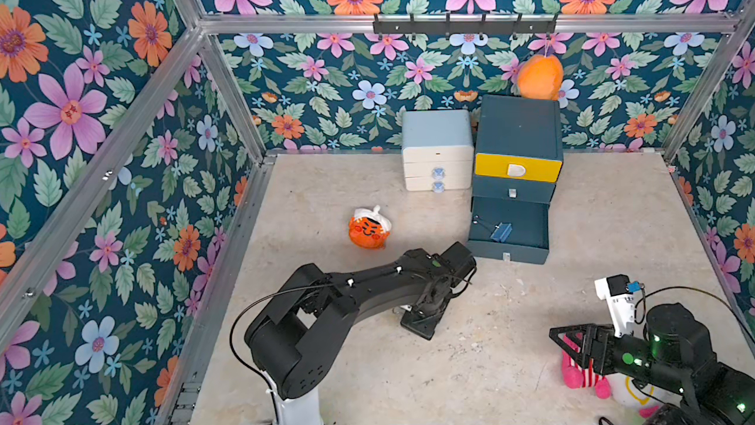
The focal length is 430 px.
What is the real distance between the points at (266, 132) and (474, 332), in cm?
79.8
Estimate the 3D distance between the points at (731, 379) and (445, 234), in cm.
63.4
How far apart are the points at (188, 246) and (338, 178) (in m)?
0.39
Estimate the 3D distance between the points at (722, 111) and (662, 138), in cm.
20.3
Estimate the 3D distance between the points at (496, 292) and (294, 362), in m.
0.57
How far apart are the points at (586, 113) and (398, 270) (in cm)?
79.3
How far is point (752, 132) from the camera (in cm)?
94.5
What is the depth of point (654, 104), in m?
1.15
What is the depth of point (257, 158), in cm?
125.1
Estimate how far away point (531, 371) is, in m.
0.85
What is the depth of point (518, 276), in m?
0.98
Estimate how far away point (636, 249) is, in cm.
103.5
